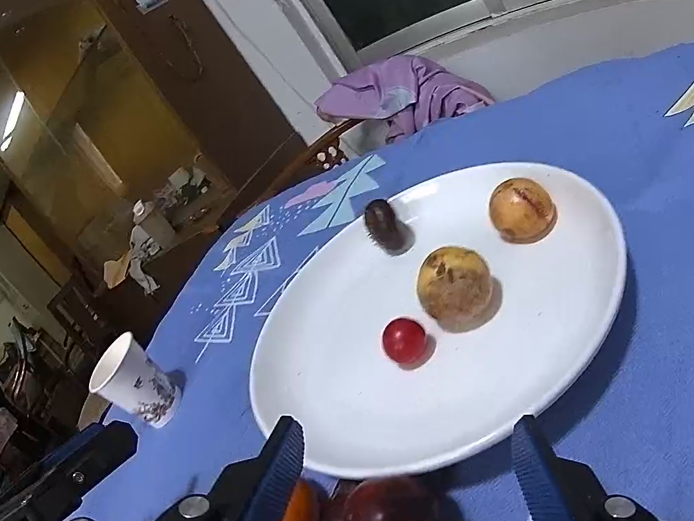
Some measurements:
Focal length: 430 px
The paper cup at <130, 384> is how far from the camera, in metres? About 0.337 metres
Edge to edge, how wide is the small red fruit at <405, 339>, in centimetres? About 2.5 centimetres
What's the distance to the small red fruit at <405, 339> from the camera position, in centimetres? About 24.0 centimetres
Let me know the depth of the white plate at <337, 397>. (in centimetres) About 26.6 centimetres
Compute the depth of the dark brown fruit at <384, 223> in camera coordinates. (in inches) About 12.9 inches
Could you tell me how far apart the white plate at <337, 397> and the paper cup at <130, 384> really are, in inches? About 9.1 inches
